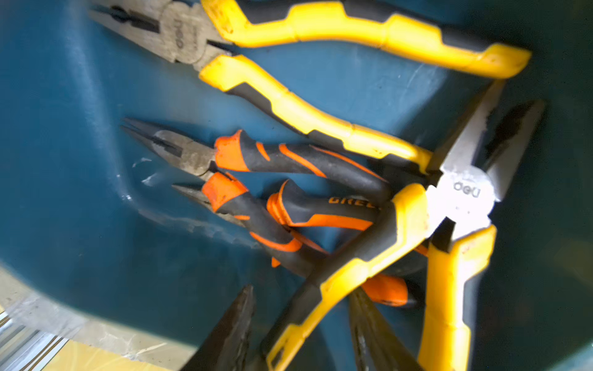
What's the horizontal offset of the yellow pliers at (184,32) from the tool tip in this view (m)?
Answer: left by 0.047 m
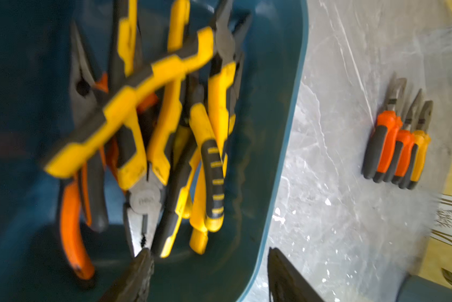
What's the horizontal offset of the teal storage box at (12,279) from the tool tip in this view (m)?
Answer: left by 0.113 m
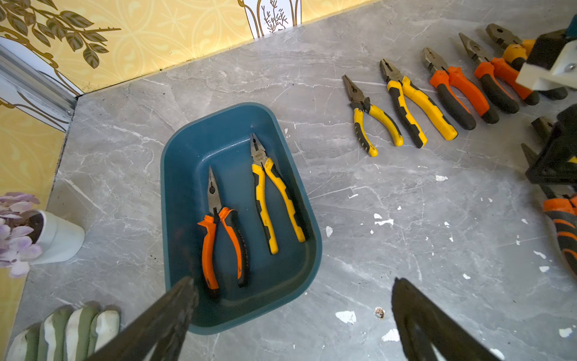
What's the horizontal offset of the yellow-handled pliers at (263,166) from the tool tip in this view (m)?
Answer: left by 0.040 m
